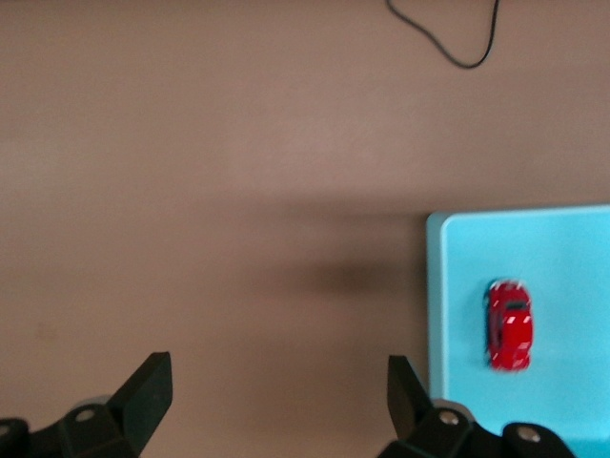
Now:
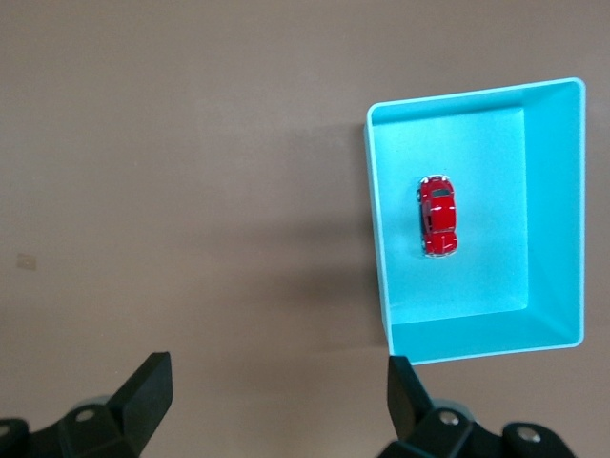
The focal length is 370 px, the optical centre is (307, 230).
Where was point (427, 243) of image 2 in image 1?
[493, 356]
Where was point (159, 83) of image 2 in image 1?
[198, 154]
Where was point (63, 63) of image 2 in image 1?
[96, 127]
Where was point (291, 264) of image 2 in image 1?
[331, 362]
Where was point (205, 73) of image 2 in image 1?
[249, 147]
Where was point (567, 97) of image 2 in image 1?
out of view
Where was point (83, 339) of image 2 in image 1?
hidden
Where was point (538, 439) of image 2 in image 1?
on the gripper
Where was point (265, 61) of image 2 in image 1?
[318, 137]
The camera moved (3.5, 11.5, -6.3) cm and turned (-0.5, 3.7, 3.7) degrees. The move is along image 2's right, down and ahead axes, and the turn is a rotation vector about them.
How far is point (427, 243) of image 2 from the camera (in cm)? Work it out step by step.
In image 1: (493, 356)
Lens distortion: small
Without the rotation = (493, 356) rotated by (0.5, -3.7, -3.7) degrees = (471, 338)
Disparity in y = 338 - 243 = 95 px
Pixels from centre = 338 - 230 = 108 px
Depth = (focal length × move down - pixels from centre × move ahead) / disparity = (370 × 11.5 - 108 × (-6.3)) / 95 = (4255 - (-680.4)) / 95 = 4935.4 / 95 = 52.0 cm
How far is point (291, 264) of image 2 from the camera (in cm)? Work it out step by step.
In image 1: (331, 362)
Lens distortion: small
Without the rotation = (331, 362) rotated by (0.5, -3.7, -3.7) degrees = (315, 357)
Disparity in y = 357 - 264 = 93 px
Pixels from centre = 357 - 230 = 127 px
Depth = (focal length × move down - pixels from centre × move ahead) / disparity = (370 × 11.5 - 127 × (-6.3)) / 93 = (4255 - (-800.1)) / 93 = 5055.1 / 93 = 54.4 cm
